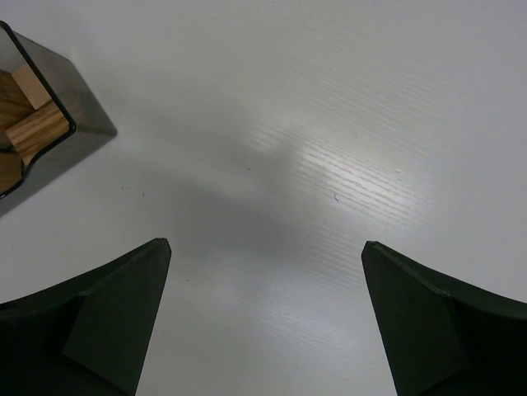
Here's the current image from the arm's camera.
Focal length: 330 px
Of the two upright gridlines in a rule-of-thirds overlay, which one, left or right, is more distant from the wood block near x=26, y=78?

right

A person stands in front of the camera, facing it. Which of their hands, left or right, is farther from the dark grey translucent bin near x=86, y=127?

left

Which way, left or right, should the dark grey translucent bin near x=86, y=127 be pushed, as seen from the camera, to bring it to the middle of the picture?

right

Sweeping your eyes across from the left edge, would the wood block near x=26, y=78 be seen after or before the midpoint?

before

